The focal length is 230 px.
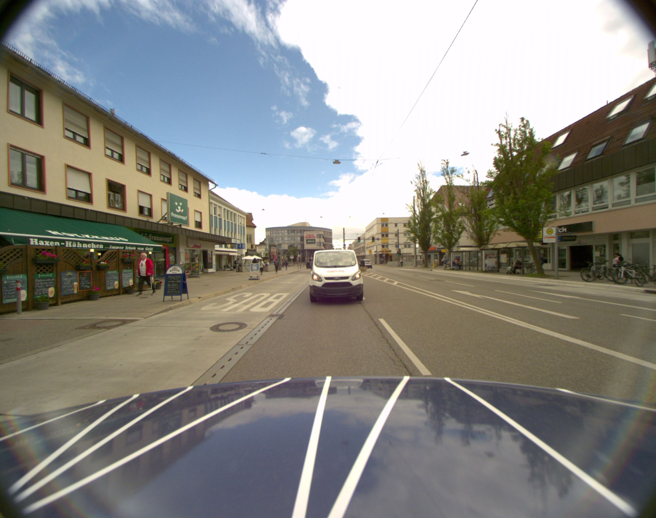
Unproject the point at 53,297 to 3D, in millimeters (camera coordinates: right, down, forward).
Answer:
(-8600, 1117, 7187)

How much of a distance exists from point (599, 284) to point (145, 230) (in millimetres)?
24986

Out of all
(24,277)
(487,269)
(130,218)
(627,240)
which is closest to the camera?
(24,277)

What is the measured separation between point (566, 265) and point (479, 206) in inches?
373

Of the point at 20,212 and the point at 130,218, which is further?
the point at 130,218

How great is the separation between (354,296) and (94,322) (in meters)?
7.51

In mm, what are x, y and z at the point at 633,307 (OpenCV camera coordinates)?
(9614, 1437, 7272)

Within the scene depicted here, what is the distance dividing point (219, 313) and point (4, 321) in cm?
522

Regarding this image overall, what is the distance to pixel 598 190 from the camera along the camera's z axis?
62.8 feet

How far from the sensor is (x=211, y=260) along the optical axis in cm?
2412

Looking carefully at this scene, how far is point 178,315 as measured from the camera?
6.99 m

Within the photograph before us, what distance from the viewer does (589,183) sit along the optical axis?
705 inches

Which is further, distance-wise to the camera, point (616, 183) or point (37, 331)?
point (616, 183)

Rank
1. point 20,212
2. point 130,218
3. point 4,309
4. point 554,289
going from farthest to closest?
point 130,218, point 554,289, point 20,212, point 4,309

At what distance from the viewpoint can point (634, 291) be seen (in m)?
10.0

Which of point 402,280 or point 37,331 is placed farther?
point 402,280

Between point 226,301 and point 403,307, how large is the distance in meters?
6.91

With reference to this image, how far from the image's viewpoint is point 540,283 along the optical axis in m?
14.5

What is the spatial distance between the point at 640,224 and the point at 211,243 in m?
33.6

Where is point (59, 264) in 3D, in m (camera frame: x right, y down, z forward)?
(-8.58, 0.10, 7.32)

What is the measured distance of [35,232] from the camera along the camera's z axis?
749 cm

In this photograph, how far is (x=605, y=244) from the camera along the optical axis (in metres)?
18.2

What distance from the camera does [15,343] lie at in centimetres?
464
